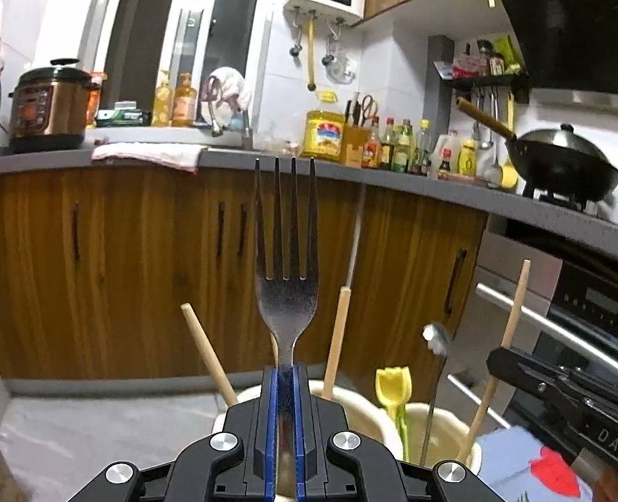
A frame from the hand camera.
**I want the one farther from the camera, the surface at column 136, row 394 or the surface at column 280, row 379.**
The surface at column 136, row 394.

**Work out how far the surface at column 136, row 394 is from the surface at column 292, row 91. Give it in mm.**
1386 mm.

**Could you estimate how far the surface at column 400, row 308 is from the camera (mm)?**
884 mm.

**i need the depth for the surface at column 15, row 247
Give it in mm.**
670 mm.

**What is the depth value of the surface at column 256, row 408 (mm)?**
95 mm.

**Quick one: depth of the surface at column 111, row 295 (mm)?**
829 mm.

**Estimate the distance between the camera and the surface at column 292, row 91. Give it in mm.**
1425 mm.

